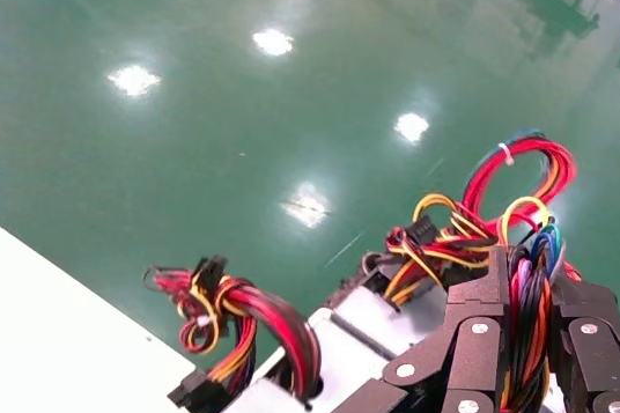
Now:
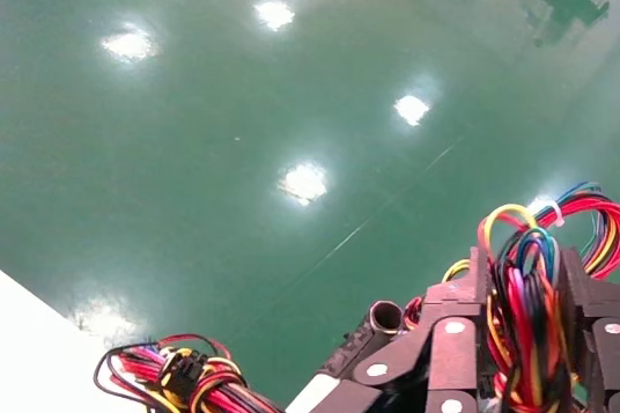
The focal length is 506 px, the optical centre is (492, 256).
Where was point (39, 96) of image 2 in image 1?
[57, 122]
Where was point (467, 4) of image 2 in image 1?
[460, 21]
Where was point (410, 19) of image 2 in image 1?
[404, 37]
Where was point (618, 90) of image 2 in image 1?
[610, 97]
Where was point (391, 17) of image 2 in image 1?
[386, 37]
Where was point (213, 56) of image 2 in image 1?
[218, 79]
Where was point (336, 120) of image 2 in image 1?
[336, 135]
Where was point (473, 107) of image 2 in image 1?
[469, 117]
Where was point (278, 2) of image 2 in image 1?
[277, 27]
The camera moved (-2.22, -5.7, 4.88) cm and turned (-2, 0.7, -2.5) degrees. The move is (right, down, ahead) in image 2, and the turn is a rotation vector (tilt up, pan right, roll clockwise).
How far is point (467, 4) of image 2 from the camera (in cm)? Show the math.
Same point in image 1: (460, 21)
Lens distortion: small
Corrected for the turn = (460, 21) rotated by (2, -0.7, 2.5) degrees = (464, -2)
Parallax in y = -2 − 4 = -6 px, too small to triangulate
Depth ≈ 275.3 cm
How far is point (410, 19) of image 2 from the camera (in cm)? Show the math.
Same point in image 1: (404, 37)
Lens distortion: small
Corrected for the turn = (404, 37) rotated by (2, -0.7, 2.5) degrees = (406, 11)
Parallax in y = 11 − 19 = -8 px, too small to triangulate
Depth ≈ 238.4 cm
